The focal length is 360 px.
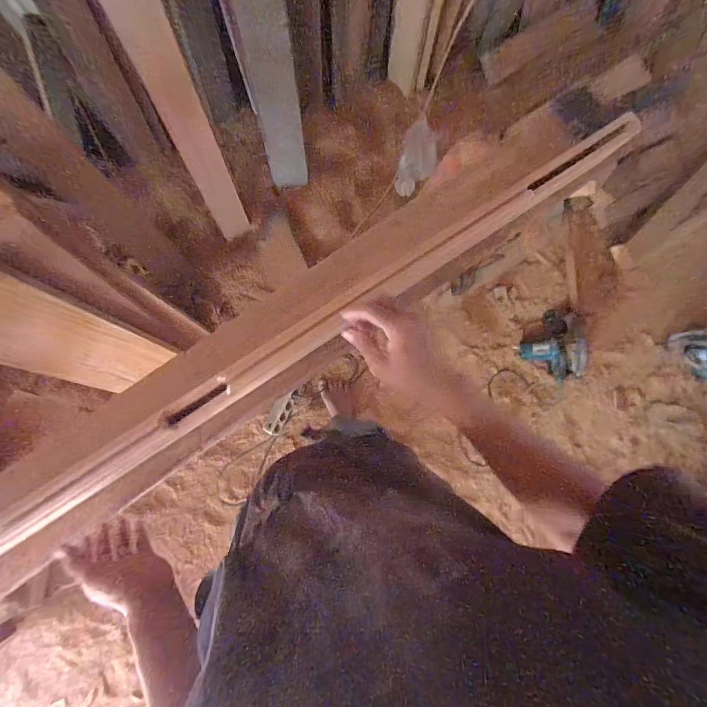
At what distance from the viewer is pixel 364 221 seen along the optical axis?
1351mm

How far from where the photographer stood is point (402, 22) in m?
1.099

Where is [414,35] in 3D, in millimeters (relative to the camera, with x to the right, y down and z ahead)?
(189, -992, 1127)

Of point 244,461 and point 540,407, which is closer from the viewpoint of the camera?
point 244,461

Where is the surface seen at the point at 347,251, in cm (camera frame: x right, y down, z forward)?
(-2.1, -38.9, 137.7)

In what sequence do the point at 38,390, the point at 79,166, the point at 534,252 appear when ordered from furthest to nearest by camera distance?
the point at 534,252 > the point at 38,390 > the point at 79,166

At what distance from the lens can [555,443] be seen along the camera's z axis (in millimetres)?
1378

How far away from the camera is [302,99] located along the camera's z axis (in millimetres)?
1090

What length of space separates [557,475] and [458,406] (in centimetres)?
45.1

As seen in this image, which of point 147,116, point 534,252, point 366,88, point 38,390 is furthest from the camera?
point 534,252

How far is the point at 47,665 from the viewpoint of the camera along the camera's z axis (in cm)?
105.1

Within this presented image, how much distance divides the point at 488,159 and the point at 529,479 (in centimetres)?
119.6

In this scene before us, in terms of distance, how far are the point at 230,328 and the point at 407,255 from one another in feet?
2.375

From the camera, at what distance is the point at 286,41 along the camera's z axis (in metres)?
0.978

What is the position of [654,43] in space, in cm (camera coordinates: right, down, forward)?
(113.8, -117.2, 136.7)

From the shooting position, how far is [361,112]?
1235mm

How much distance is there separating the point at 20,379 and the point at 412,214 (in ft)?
4.406

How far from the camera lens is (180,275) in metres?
1.088

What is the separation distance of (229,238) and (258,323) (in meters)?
0.299

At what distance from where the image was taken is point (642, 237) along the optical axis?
1362 millimetres

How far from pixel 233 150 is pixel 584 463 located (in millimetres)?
1637

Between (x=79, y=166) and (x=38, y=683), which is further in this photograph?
(x=38, y=683)

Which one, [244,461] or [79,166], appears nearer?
[79,166]
